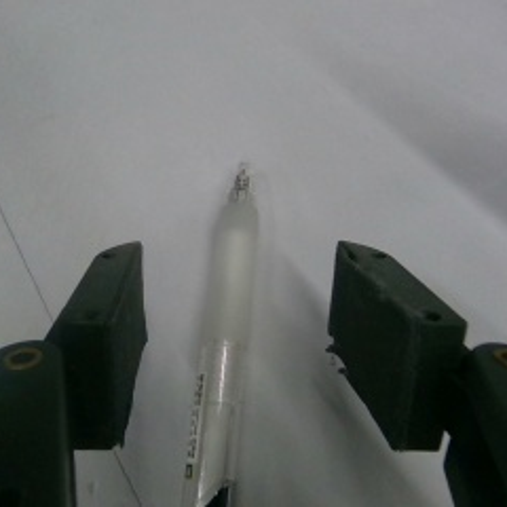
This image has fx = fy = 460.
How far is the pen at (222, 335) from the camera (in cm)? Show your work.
Real size ≈ 1.3 cm
Opposite edges: (199, 333), (248, 338)
Apparent size = √((248 − 199)² + (338 − 333)²) = 49 px
Distance from the camera = focal length × real size / apparent size = 460 × 1.3 / 49 = 12.2 cm
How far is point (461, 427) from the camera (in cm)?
6.7
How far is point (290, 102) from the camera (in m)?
0.150
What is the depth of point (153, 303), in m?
0.127
